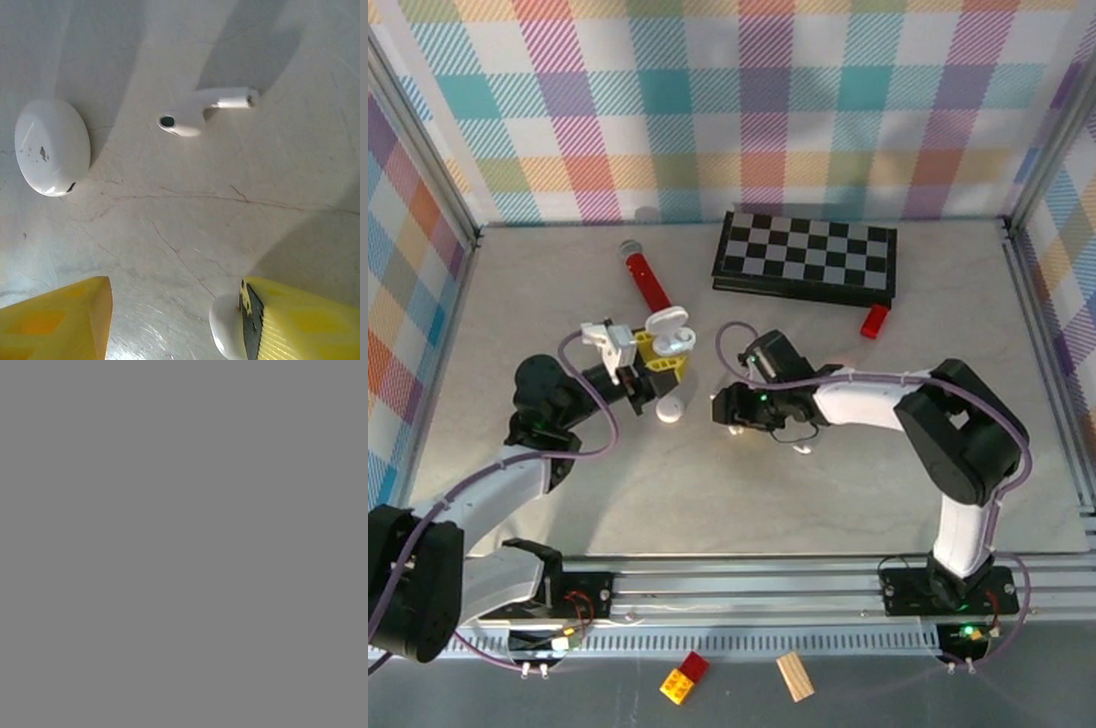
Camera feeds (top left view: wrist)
Which direction and how far sideways to align the fingertips with the closed white case at (52, 148)? -> 0.055 m to the left.
Under 0.08 m from my fingertips to the loose earbud at (192, 116)? Write 1 for yes and 0 for no. -> 1
In the wrist cam, what up/down offset separates the end effector's pointing axis from the closed white case at (52, 148)? -> 0.027 m up.
How far past the fingertips, in the pointing direction, is the closed white case at (52, 148)? -> About 0.058 m.
